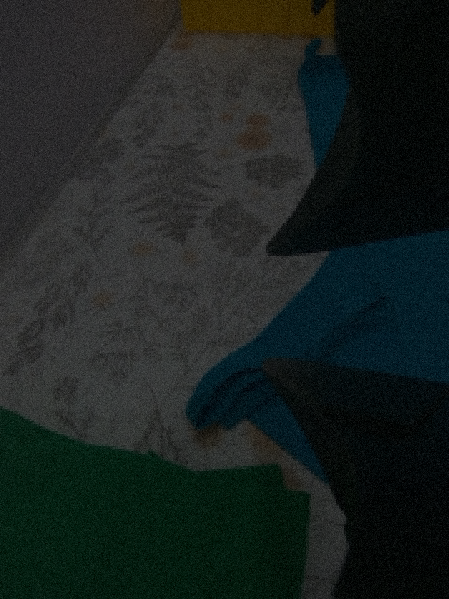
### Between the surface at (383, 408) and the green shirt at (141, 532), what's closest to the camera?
The surface at (383, 408)

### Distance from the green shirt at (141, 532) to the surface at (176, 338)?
About 12.4cm

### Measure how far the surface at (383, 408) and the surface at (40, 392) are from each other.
About 23.3cm

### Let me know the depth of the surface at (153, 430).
About 22.8cm

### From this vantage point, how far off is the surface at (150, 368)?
About 25.3cm

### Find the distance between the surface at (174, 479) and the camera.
About 19.4cm

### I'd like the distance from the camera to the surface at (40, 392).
About 24.7cm

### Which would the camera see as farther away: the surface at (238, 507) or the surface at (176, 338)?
The surface at (176, 338)

